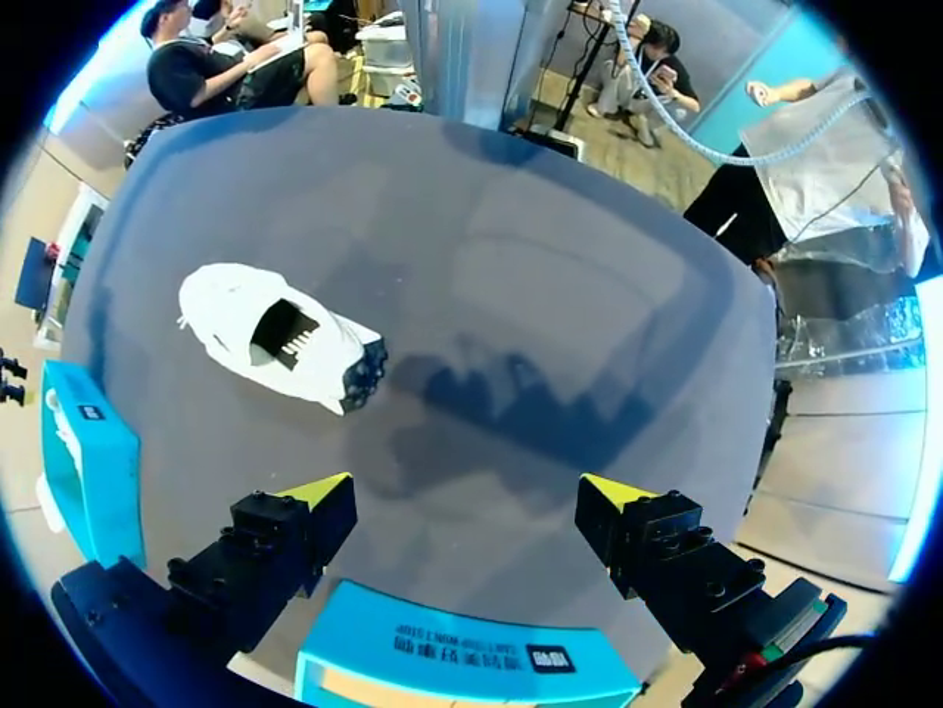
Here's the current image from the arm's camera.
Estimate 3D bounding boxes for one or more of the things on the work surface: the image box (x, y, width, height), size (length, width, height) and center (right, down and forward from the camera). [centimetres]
1. white shoe: [178, 264, 210, 152]; [24.5, 9.5, 11.1]; [-20.1, -2.4, 26.2] cm

